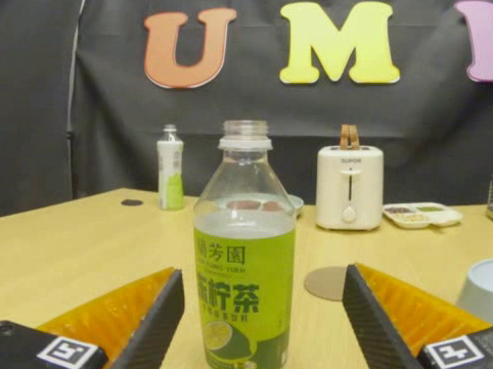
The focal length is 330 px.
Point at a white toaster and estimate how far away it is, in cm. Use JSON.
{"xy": [347, 202], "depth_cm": 55.7}
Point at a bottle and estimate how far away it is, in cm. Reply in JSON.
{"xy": [242, 208], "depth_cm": 15.6}
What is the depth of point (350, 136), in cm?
63.8
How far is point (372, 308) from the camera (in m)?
0.100
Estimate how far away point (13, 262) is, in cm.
29.7
